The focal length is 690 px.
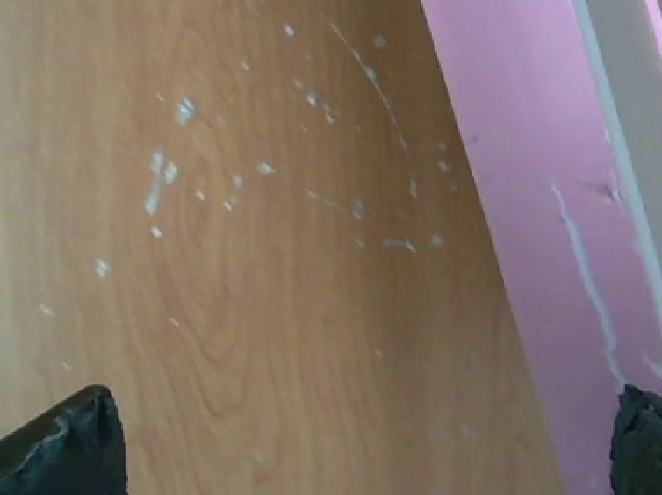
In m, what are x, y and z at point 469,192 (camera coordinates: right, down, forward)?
(0.086, -0.035, 0.422)

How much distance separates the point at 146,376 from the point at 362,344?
119 millimetres

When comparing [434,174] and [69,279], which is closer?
[69,279]

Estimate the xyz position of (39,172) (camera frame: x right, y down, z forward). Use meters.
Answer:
(-0.145, -0.038, 0.345)

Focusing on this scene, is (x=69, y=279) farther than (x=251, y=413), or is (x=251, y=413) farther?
(x=251, y=413)

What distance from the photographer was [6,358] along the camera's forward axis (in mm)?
344

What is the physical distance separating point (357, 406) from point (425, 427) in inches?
1.82

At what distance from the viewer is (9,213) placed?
342 mm

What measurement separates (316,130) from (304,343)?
12.0 cm

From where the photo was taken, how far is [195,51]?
367mm

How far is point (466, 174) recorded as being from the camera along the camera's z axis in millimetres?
422

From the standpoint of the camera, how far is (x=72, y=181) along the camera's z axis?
1.150ft

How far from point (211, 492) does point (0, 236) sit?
0.558 feet

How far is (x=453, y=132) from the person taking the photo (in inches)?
16.46

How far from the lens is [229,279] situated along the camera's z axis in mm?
377

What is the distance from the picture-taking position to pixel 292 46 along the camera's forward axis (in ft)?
1.259

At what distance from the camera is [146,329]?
0.365 m

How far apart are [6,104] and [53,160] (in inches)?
1.39

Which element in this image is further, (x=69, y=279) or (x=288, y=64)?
(x=288, y=64)

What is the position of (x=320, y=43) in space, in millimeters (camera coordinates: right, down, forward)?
(-6, -118, 389)

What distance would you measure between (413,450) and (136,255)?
0.196 m
